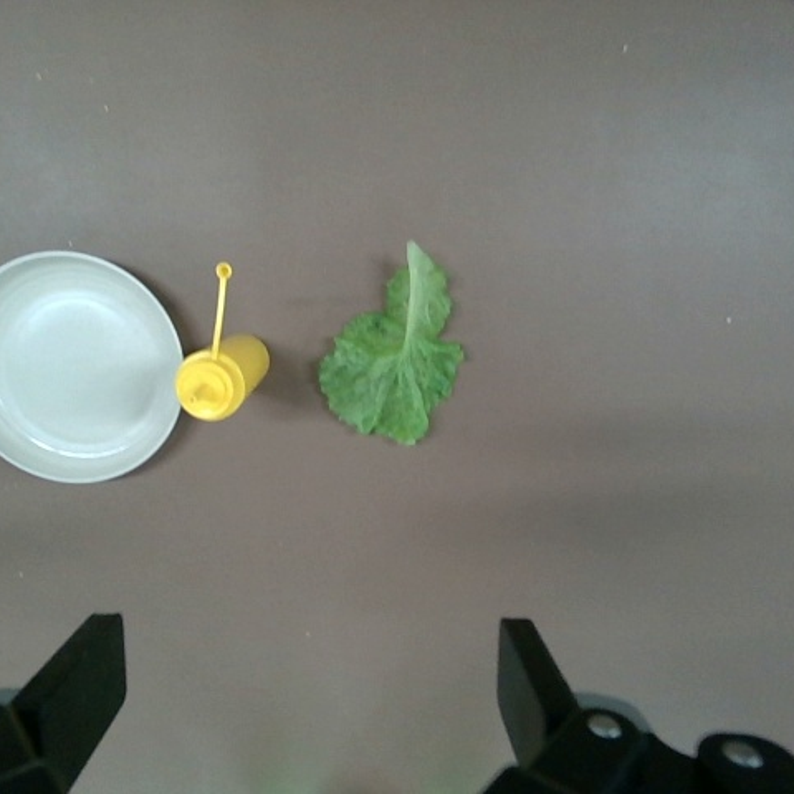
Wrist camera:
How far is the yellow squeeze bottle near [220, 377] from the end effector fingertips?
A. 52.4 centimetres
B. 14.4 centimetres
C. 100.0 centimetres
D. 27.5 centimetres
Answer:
D
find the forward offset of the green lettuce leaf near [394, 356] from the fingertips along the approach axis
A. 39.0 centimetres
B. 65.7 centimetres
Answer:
A
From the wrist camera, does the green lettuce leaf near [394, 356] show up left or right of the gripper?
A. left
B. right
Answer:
B
